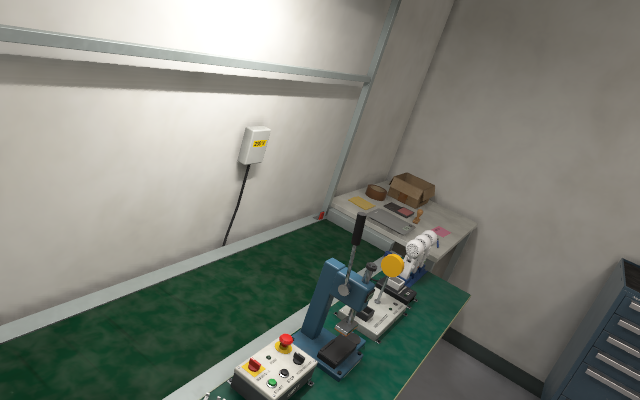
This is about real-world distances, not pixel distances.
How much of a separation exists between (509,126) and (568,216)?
22.82 inches

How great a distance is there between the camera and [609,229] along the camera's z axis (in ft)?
7.916

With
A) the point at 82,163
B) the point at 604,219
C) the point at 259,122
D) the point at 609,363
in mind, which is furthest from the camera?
the point at 604,219

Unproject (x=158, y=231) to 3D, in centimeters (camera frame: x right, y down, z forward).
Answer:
(-50.6, 9.9, 145.5)

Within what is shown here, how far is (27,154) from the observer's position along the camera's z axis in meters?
1.004

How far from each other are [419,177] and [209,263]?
1686 mm

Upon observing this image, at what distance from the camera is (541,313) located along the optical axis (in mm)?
2657

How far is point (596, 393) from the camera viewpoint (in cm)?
213.5

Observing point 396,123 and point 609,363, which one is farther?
point 396,123

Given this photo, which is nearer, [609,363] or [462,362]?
[609,363]

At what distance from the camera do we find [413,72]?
8.531 feet

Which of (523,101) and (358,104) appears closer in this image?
(358,104)

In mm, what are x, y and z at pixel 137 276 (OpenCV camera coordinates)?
(-577, 242, 1468)

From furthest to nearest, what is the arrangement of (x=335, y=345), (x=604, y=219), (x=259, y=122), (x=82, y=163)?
(x=604, y=219) > (x=259, y=122) > (x=335, y=345) > (x=82, y=163)

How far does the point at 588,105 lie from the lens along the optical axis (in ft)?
7.780

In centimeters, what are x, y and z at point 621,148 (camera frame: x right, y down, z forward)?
(151.3, -25.8, 232.8)

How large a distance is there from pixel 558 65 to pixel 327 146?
4.314 feet

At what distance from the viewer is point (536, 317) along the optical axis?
2.675 meters

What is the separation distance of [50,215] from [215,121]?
0.541 metres

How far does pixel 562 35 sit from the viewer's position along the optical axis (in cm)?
238.1

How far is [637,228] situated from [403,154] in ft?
4.269

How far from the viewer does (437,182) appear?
284.9cm

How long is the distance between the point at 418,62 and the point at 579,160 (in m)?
0.999
